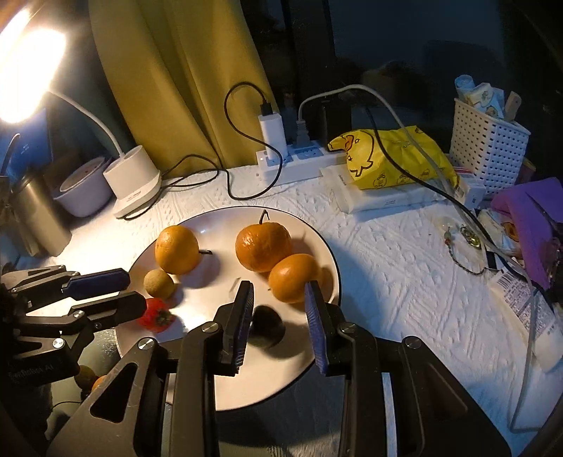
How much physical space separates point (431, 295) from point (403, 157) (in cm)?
13.3

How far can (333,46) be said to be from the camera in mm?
237

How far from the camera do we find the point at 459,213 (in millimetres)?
182

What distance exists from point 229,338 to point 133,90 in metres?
0.36

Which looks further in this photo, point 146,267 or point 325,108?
point 325,108

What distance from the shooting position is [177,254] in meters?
0.16

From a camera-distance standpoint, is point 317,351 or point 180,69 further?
point 180,69

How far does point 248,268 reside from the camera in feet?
0.53

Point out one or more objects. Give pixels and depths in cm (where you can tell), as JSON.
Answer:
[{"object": "yellow duck-print bag", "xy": [396, 156], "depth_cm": 18.0}, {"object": "white charger", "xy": [273, 132], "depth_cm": 25.7}, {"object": "purple pouch", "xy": [528, 218]}, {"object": "power strip", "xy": [299, 162], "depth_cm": 26.7}, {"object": "white perforated basket", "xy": [489, 144]}, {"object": "dark round fruit", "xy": [267, 327], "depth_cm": 11.7}]

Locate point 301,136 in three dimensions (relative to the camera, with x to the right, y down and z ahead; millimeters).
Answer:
(33, -132, 288)

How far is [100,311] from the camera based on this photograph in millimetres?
90

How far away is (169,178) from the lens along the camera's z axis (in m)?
0.36

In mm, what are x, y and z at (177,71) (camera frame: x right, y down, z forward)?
(-141, -222, 220)

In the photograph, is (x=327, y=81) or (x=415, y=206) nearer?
(x=415, y=206)

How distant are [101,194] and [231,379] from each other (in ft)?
1.30

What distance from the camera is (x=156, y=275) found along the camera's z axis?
15.6 centimetres

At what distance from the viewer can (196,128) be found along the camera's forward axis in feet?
0.95

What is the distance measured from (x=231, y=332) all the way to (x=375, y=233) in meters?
0.17
